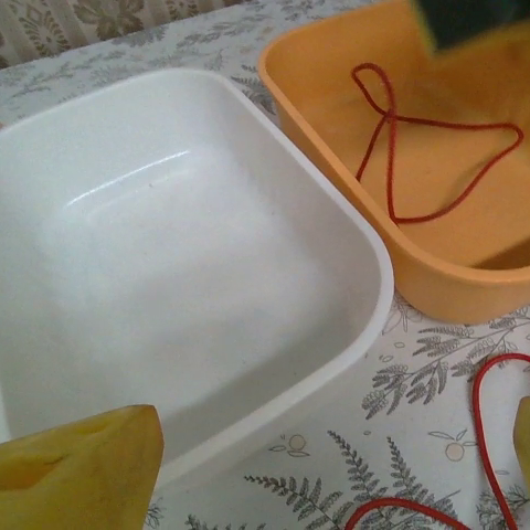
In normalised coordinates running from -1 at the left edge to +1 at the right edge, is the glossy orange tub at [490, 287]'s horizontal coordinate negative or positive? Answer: positive
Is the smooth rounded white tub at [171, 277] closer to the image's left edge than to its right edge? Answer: yes
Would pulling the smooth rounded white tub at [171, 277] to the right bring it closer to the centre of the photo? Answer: yes
